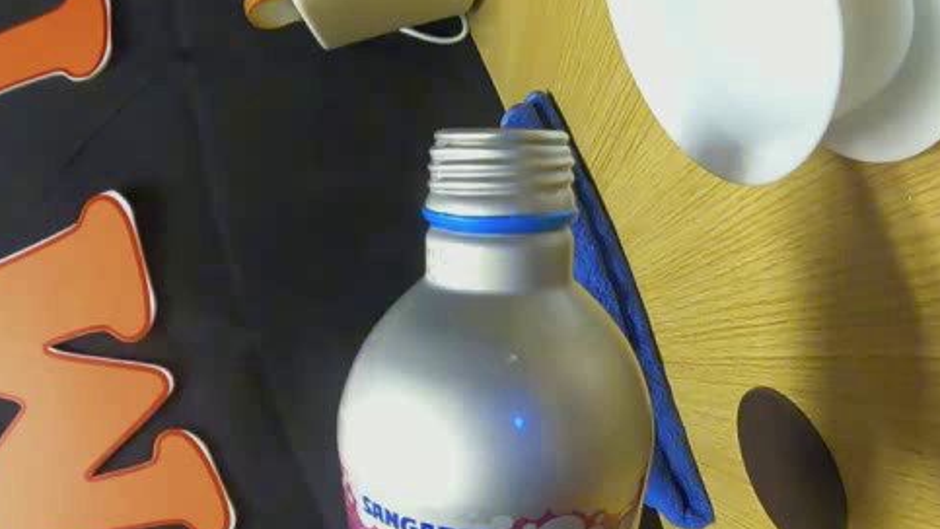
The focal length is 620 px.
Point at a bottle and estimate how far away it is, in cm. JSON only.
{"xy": [491, 401], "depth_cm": 9.5}
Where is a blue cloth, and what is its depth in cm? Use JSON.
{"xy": [674, 493], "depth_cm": 42.6}
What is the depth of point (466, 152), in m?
0.097
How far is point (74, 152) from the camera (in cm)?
52.6
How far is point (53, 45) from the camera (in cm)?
48.2
